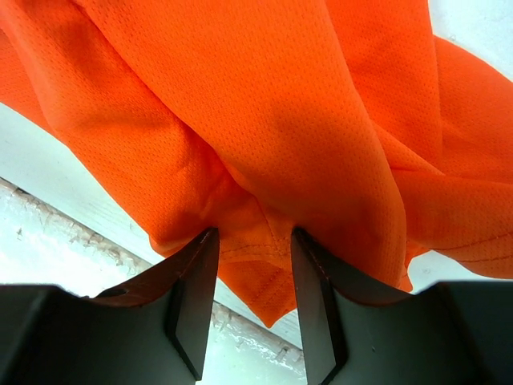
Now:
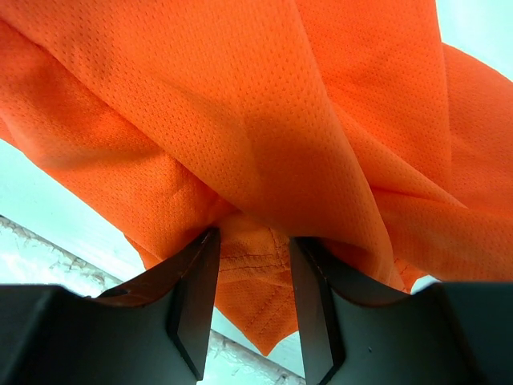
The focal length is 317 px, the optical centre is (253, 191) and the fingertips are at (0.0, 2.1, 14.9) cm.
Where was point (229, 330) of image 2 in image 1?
[235, 303]
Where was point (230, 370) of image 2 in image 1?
[235, 343]
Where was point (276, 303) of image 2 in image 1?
[279, 279]
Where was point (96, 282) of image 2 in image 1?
[112, 256]
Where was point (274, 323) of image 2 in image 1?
[278, 297]
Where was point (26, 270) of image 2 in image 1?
[47, 245]
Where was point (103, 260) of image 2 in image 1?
[119, 235]
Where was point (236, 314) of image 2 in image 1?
[242, 288]
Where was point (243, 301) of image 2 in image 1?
[249, 277]
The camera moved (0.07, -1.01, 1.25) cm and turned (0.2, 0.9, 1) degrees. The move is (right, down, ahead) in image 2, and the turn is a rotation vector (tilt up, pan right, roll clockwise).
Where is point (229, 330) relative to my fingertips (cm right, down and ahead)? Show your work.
In image 1: (235, 303)
Lens distortion: small
Without the rotation = (235, 303) rotated by (-0.2, -0.9, -1) degrees = (232, 305)
Disparity in y = 305 − 330 = -25 px
Pixels from centre = 305 − 191 = 114 px
Depth = (focal length × move down − pixels from centre × move ahead) / disparity = (317 × (-1.01) − 114 × 1.25) / (-25) = (-320.17 − 142.5) / (-25) = -462.67 / (-25) = 18.5 cm
Right of the camera = (x − centre x) × depth / focal length = (229 − 253) × 18.5 / 317 = -1.4 cm
Down from the camera = (y − centre y) × depth / focal length = (330 − 191) × 18.5 / 317 = 8.1 cm
Offset = (right, down, depth) − fingertips = (-1.4, 8.1, 18.5) − (0.0, 2.1, 14.9) = (-1.4, 6.0, 3.6) cm
Between the fingers? no
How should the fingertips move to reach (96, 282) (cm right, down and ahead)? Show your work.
In image 1: (112, 256)
Lens distortion: small
Without the rotation = (112, 256) rotated by (-0.2, -0.9, -1) degrees = (107, 260)
Disparity in y = 260 − 282 = -22 px
Pixels from centre = 260 − 191 = 69 px
Depth = (focal length × move down − pixels from centre × move ahead) / disparity = (317 × (-1.01) − 69 × 1.25) / (-22) = (-320.17 − 86.25) / (-22) = -406.42 / (-22) = 18.5 cm
Right of the camera ≈ -9.3 cm
Down from the camera ≈ 5.4 cm
Offset = (right, down, depth) − fingertips = (-9.3, 5.4, 18.5) − (0.0, 2.1, 14.9) = (-9.3, 3.3, 3.6) cm
Between the fingers? no
